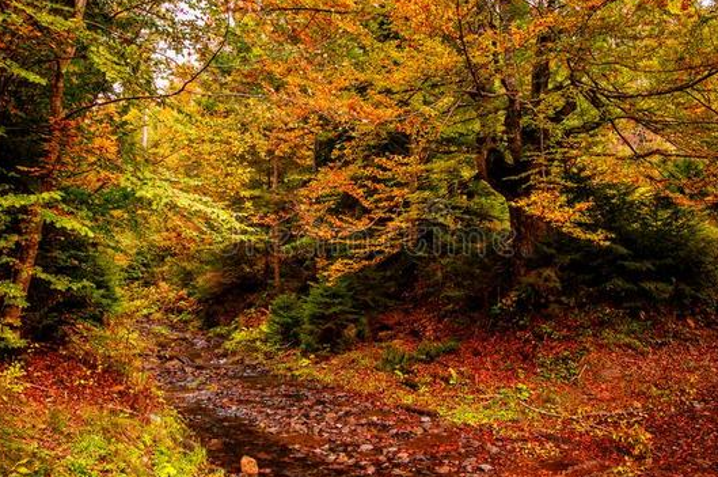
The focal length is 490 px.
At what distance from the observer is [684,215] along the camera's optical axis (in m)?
11.9

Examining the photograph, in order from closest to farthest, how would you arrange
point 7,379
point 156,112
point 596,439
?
point 7,379
point 596,439
point 156,112

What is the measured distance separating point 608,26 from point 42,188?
30.6ft

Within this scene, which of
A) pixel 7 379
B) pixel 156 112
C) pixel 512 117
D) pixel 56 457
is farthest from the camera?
pixel 512 117

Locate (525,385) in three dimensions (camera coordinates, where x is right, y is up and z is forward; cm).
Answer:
(357, -313, 1026)

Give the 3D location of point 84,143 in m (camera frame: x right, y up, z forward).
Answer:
(-4.14, 1.44, 7.49)

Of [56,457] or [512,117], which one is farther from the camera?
[512,117]

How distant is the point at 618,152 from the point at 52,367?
459 inches

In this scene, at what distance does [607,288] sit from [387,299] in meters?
6.87

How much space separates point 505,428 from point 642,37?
7454 mm

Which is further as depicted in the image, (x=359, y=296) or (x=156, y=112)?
(x=359, y=296)

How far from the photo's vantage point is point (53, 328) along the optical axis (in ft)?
28.6

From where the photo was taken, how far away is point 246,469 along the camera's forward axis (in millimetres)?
7113

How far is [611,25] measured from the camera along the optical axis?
7990 millimetres

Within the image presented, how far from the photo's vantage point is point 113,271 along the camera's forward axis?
988cm

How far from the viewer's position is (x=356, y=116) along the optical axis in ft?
31.0

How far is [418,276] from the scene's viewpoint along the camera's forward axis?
16.7 meters

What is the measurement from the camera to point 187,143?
921 centimetres

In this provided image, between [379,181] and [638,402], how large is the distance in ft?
33.8

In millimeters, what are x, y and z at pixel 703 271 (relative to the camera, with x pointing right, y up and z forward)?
(8571, -809, 11785)

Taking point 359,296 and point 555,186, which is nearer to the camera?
point 555,186

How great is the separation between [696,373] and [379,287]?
9189mm

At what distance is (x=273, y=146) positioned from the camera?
47.3 ft
